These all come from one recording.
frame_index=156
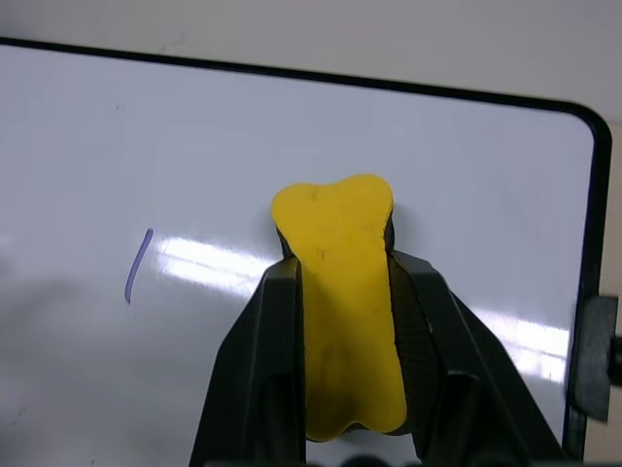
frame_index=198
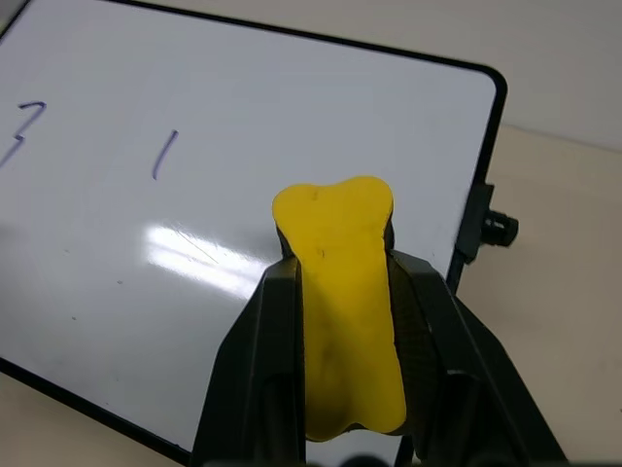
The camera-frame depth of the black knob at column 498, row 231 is 6.0 inches.
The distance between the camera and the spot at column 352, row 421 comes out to 3.3 inches.
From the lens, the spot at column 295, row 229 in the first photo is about 4.2 inches away.
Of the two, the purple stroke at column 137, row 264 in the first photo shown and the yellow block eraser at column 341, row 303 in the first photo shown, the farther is the purple stroke.
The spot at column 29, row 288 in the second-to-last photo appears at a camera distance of 5.3 inches.
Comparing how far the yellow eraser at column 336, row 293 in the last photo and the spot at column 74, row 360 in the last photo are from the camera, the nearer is the yellow eraser at column 336, row 293 in the last photo.
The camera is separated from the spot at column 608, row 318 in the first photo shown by 3.9 inches.
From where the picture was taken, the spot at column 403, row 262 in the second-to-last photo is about 3.6 inches away.
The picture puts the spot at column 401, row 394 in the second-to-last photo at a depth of 3.4 inches.
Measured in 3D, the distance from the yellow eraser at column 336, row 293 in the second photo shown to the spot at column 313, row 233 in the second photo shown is 0.8 inches.
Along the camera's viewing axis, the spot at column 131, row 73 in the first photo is 6.1 inches out.
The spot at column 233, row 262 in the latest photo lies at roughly 6.0 inches from the camera.
